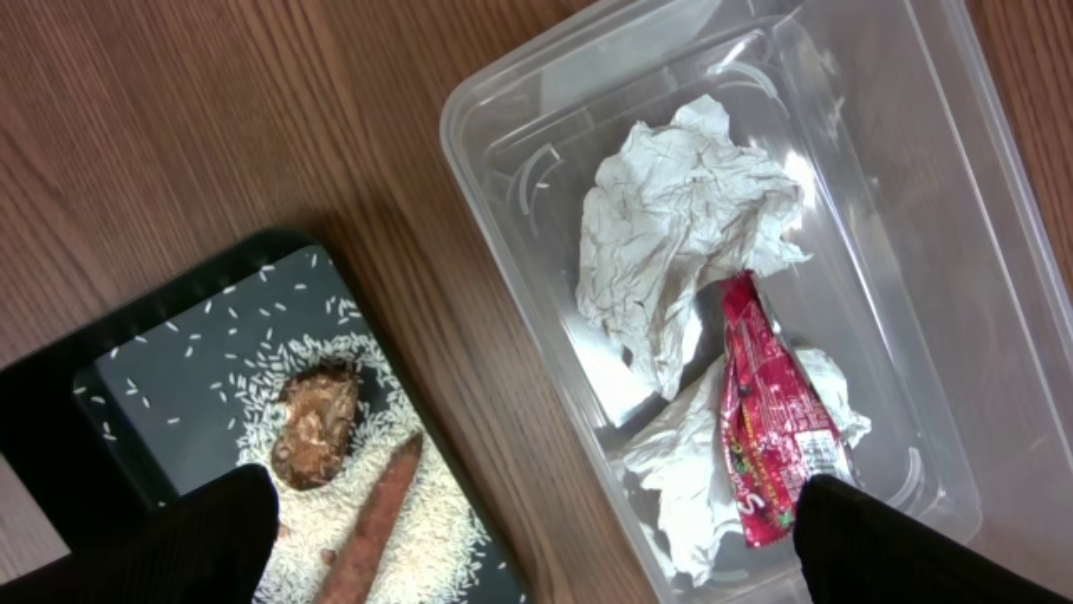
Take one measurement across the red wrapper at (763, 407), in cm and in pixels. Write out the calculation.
Real span ~ 4.8 cm
Edge pixels: (721, 418), (815, 395)
Span in pixels = sqrt((815 - 721)**2 + (418 - 395)**2) = 97 px
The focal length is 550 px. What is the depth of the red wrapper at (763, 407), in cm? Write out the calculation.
Distance from the camera = focal length * real span / span in pixels = 550 * 4.8 / 97 = 27.2 cm
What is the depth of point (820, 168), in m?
0.295
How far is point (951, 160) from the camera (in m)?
0.218
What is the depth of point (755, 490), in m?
0.274
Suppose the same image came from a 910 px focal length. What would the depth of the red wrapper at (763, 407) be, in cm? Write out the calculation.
Distance from the camera = focal length * real span / span in pixels = 910 * 4.8 / 97 = 45.0 cm
